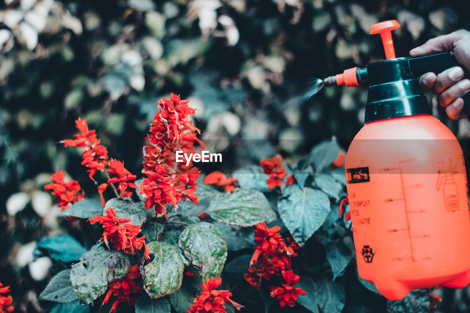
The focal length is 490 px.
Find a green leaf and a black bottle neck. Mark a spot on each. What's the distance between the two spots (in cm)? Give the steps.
Green leaf: at (241, 207), depth ≈ 64.0 cm
Black bottle neck: at (393, 91), depth ≈ 54.5 cm
Offset across the image ≈ 22.0 cm
Depth offset = 64.0 - 54.5 = 9.5 cm
Straight-line distance = √(offset across the image² + depth offset²) = √(22.0² + 9.5²) = 24.0 cm
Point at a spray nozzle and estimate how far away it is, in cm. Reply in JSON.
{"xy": [347, 77], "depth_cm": 58.5}
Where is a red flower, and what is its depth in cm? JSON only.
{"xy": [164, 156], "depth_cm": 56.6}
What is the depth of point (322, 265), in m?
0.669
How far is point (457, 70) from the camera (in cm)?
57.6
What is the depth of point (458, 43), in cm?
59.1
